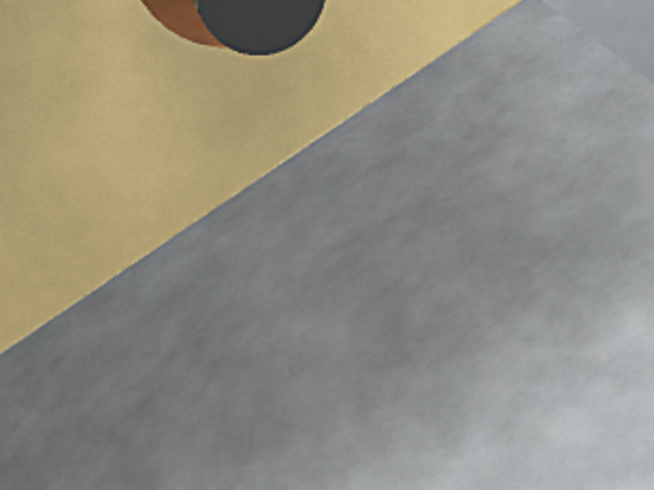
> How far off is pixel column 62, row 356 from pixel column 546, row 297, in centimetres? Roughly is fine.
44 cm.
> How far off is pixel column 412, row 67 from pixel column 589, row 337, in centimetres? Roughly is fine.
29 cm.
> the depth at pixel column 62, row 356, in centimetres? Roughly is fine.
95 cm.
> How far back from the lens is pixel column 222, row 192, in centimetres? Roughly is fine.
42 cm.
